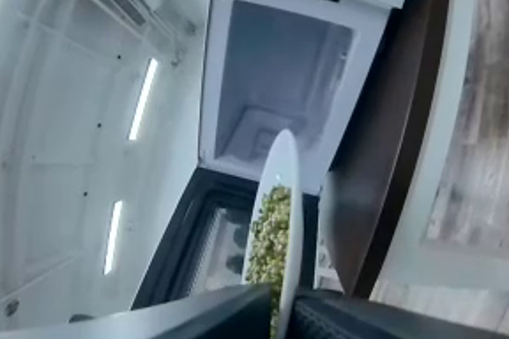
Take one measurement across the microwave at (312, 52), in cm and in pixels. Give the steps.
Physical size ≈ 23.3 cm
Edge pixels: (207, 27), (369, 67)
Size in pixels = sqrt((369 - 207)^2 + (67 - 27)^2) = 167 px
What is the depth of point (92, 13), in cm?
265.3
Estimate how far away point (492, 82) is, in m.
0.988
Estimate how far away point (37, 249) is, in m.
2.729
